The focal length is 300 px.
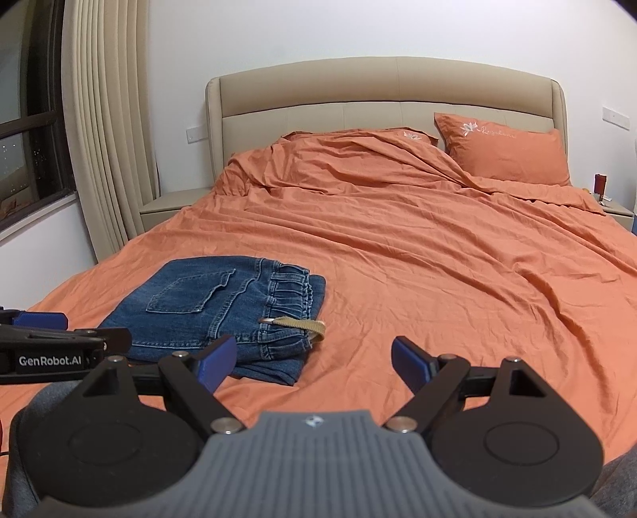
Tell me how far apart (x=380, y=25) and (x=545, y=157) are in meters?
1.019

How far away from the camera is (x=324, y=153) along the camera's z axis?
1074mm

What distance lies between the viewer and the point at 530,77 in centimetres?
99.7

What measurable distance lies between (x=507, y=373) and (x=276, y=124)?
1.480 m

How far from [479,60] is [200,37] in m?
1.543

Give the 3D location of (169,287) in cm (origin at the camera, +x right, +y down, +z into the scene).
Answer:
(-25.5, 3.3, 47.6)

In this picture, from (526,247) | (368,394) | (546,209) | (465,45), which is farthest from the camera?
(465,45)

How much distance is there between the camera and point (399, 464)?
4.3cm

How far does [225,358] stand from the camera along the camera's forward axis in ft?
0.395

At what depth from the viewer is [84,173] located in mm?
1019

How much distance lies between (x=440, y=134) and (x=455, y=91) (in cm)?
26.5

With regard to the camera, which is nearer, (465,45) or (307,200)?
(307,200)

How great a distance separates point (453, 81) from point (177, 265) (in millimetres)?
1425

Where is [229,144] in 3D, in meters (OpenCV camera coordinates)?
(-0.455, -0.652, 1.423)

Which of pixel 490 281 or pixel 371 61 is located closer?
pixel 490 281

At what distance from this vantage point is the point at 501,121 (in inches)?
44.52

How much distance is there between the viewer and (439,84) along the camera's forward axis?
1141mm

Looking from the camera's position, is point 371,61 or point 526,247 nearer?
point 526,247

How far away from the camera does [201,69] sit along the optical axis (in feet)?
4.364

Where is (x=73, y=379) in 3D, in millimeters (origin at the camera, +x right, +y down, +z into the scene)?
(-120, 55, 103)

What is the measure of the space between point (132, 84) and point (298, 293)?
1.700 metres

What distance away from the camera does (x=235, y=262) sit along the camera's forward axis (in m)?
0.510

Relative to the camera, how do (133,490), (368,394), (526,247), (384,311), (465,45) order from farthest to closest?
(465,45)
(526,247)
(384,311)
(368,394)
(133,490)
